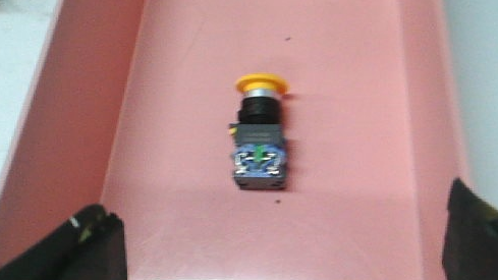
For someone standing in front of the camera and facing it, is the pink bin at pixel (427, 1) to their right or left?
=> Left.
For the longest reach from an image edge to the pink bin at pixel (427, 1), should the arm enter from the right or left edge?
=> Left.
